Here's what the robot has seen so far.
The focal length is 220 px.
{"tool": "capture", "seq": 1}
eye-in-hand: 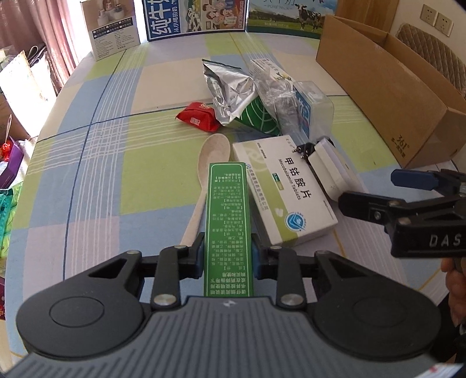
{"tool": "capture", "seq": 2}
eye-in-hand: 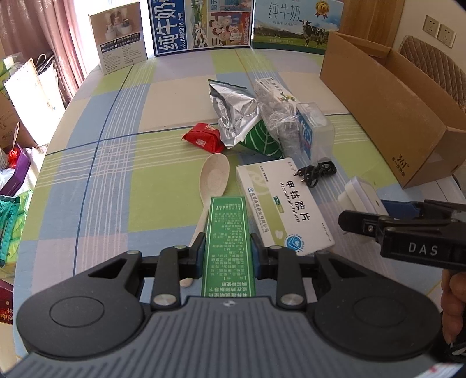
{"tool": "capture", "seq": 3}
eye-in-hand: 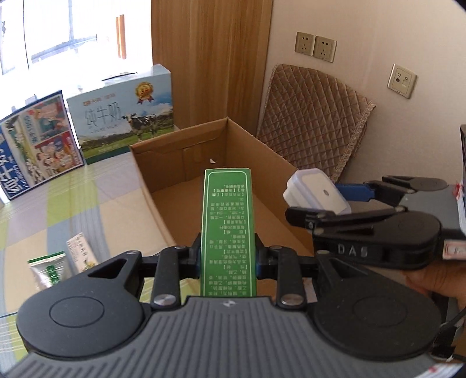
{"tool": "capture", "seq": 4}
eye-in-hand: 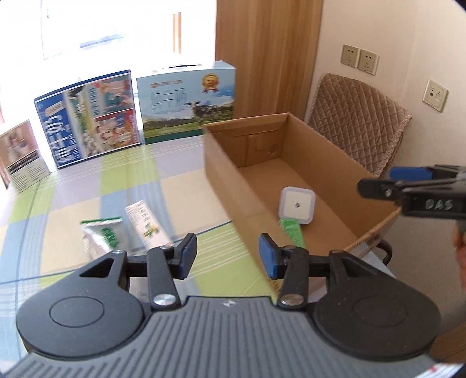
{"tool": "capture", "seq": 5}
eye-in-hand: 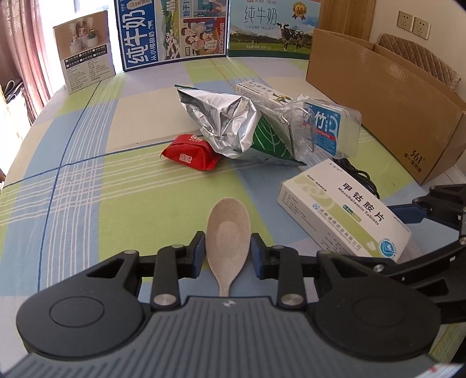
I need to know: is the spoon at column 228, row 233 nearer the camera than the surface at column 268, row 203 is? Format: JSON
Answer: {"value": true}
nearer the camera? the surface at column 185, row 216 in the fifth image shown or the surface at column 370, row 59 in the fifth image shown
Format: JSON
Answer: {"value": "surface at column 185, row 216 in the fifth image shown"}
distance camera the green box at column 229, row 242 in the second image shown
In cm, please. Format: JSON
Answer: {"value_cm": 13.1}
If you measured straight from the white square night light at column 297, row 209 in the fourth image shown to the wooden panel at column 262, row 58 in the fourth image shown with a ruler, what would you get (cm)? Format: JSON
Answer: {"value_cm": 61.2}
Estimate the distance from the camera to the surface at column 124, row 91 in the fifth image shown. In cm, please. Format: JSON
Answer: {"value_cm": 37.1}
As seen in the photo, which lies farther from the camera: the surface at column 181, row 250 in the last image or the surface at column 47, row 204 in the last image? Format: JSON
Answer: {"value": "surface at column 47, row 204 in the last image"}
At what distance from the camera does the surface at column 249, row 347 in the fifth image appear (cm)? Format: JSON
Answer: {"value_cm": 4.2}
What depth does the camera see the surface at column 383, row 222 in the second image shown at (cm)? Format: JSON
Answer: {"value_cm": 12.4}
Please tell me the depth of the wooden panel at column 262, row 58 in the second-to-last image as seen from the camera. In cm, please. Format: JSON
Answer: {"value_cm": 70.7}
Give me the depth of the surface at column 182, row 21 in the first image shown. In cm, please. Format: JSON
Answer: {"value_cm": 45.1}
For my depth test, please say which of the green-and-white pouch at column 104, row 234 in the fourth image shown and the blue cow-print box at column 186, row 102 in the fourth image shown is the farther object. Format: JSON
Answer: {"value": "blue cow-print box"}
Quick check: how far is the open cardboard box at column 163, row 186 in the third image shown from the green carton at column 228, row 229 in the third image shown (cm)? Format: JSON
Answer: {"value_cm": 36.7}
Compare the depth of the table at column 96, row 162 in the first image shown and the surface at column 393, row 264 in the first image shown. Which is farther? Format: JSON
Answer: {"value": "table at column 96, row 162 in the first image shown"}
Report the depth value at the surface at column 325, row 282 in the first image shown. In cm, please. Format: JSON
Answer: {"value_cm": 7.1}
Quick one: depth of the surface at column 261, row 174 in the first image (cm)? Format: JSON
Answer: {"value_cm": 21.2}
